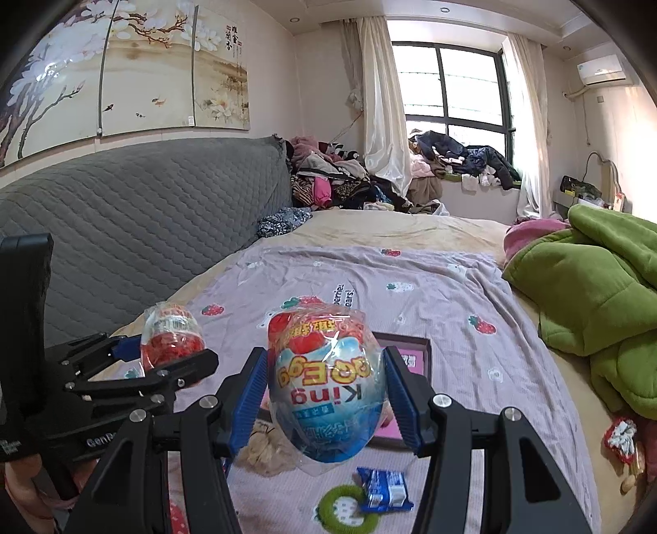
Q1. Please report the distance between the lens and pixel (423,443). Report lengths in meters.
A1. 0.062 meters

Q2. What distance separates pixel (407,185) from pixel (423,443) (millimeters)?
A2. 2432 millimeters

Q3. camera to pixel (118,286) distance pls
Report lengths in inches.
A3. 23.5 inches

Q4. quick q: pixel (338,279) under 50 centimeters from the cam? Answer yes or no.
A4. no

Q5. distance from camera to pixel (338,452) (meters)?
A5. 0.087 meters

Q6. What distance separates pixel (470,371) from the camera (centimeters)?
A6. 40.6 centimeters

